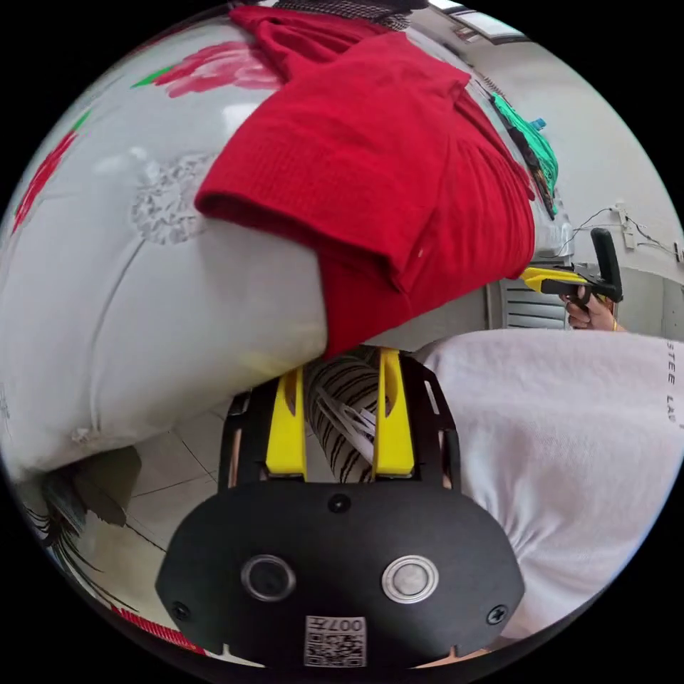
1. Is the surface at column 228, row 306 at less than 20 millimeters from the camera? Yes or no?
no
